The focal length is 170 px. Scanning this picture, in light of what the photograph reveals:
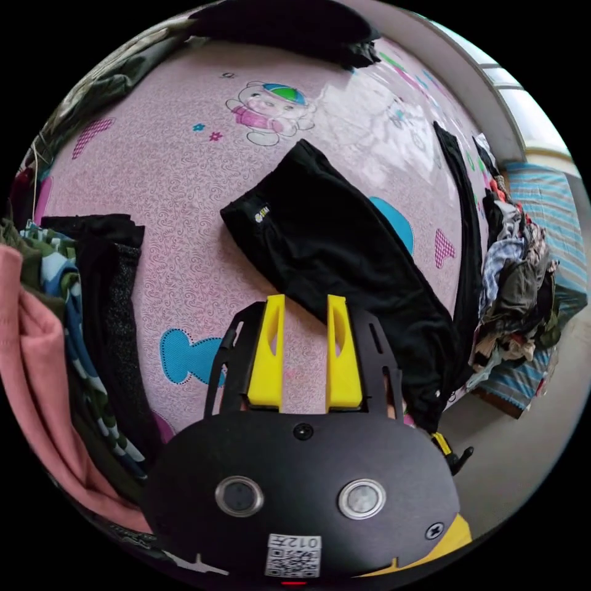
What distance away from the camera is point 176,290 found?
180 mm

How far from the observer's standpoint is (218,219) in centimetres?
17.9

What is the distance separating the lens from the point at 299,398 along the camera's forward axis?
268 mm

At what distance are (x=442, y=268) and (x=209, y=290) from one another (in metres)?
0.50

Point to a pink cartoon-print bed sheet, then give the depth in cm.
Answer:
(185, 185), 15.7 cm

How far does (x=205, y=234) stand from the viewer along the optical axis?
17.8 cm

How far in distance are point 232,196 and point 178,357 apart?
0.22 meters

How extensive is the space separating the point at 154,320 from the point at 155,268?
0.214ft

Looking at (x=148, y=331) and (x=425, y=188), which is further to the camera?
(x=425, y=188)

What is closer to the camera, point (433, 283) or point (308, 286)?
point (308, 286)

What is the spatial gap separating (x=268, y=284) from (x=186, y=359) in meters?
0.15

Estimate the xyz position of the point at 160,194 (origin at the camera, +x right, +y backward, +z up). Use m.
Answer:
(-0.168, -0.149, 0.131)

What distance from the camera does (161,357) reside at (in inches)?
7.24

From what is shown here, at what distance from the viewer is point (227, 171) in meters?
0.17

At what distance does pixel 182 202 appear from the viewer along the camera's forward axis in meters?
0.16

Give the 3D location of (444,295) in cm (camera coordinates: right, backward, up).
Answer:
(39.3, -36.2, 1.3)

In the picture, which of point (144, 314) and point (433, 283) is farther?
point (433, 283)

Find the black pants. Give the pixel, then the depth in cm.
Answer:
[344,246], 23.7 cm

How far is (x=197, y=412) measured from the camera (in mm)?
212
